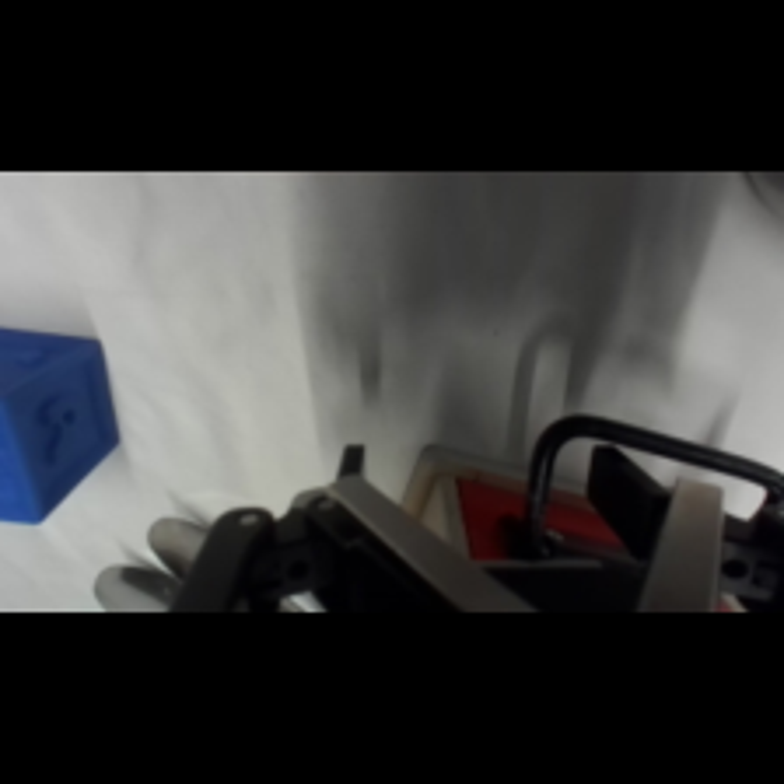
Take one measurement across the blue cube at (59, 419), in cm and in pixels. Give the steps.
True size ≈ 6.5 cm
Edge pixels: (59, 337), (59, 502)
Size in pixels = 502 - 337 = 165 px
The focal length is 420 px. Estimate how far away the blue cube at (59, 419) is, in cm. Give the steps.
Depth = focal length × true size / size in pixels = 420 × 6.5 / 165 = 16.5 cm
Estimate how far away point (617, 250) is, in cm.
15.4
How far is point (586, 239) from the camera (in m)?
0.153
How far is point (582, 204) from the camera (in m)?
0.148
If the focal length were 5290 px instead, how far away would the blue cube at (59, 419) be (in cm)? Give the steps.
Depth = focal length × true size / size in pixels = 5290 × 6.5 / 165 = 208.4 cm
